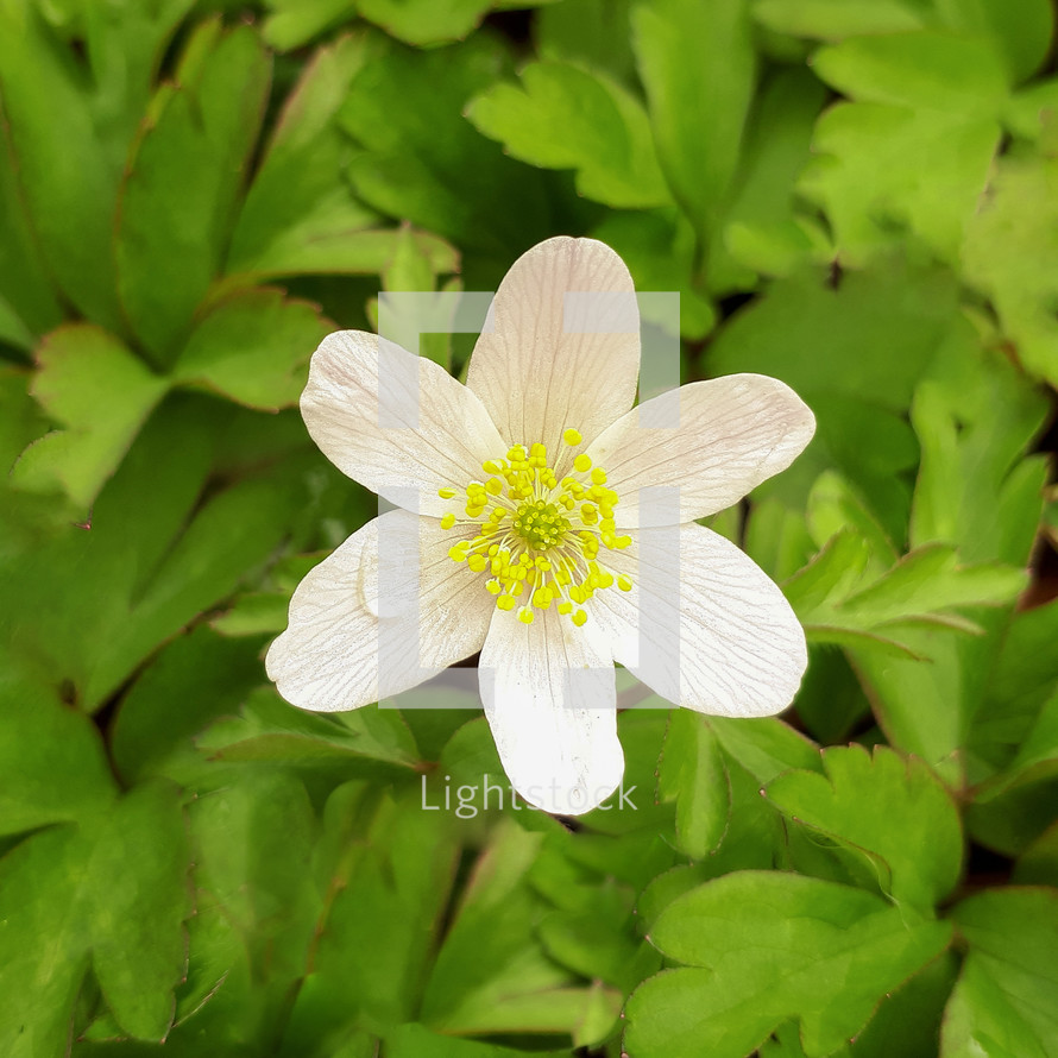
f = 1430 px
Please, the length of the green leaf at (x=188, y=183)? [mm] Roughly is fine. Answer in JSON.
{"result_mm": 27}

How broad is the green leaf at (x=188, y=183)? [mm] Roughly is fine. Answer in JSON.
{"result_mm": 9}

Give me the width of the white wood anemone flower at (x=547, y=528), please. [mm] Roughly is fine. Answer in JSON.
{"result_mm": 40}

